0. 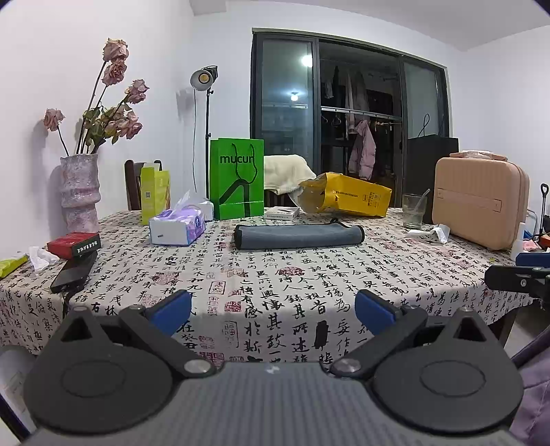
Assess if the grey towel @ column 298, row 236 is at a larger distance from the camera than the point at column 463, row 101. No
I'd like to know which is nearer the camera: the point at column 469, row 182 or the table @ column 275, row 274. The table @ column 275, row 274
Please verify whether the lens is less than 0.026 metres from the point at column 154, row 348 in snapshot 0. No
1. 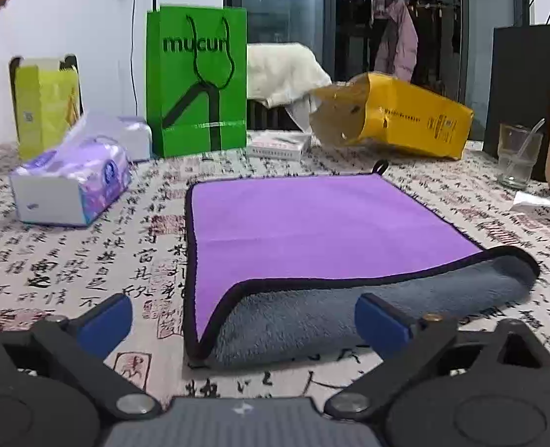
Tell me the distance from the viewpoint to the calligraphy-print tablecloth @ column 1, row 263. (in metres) About 0.273 metres
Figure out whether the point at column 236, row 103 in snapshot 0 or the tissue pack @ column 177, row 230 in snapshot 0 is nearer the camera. The tissue pack @ column 177, row 230 in snapshot 0
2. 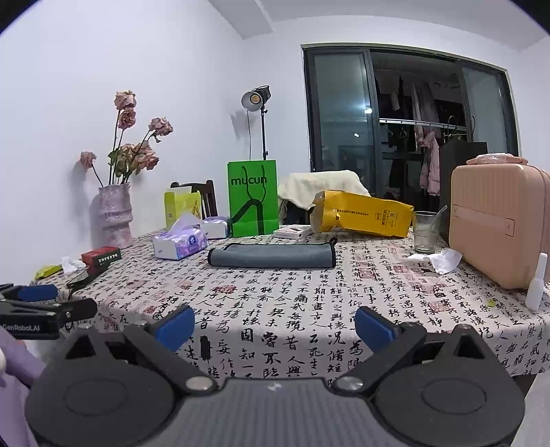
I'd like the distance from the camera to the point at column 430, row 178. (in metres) About 2.465 metres
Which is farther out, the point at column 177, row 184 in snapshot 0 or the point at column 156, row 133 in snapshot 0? The point at column 177, row 184 in snapshot 0
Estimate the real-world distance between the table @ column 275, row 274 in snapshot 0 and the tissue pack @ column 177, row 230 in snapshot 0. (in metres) About 0.261 metres
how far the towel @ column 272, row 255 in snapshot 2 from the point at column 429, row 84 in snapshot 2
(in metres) About 4.000 metres
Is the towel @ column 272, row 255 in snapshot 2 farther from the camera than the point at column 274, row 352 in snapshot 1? Yes
